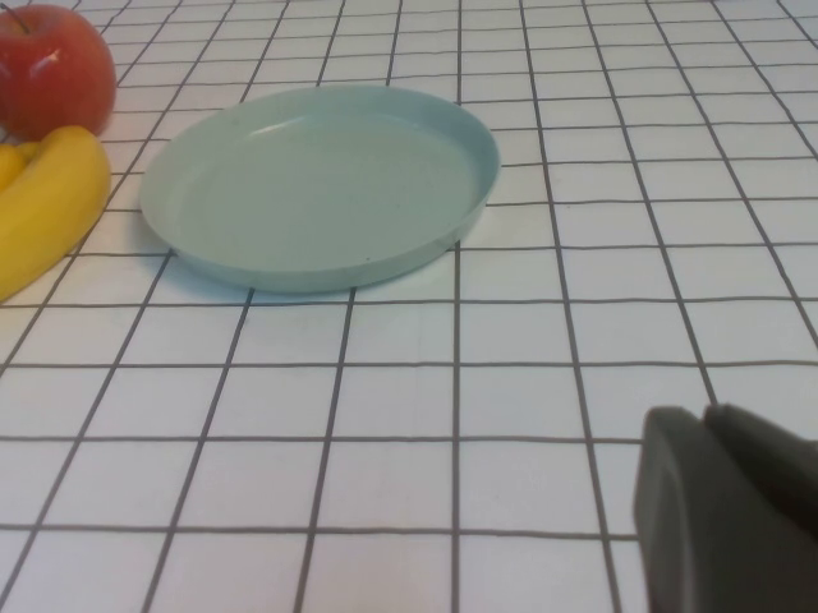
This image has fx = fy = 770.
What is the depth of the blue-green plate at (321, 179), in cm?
39.0
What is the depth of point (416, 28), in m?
0.592
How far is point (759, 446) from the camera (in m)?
0.098
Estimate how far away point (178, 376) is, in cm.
32.0
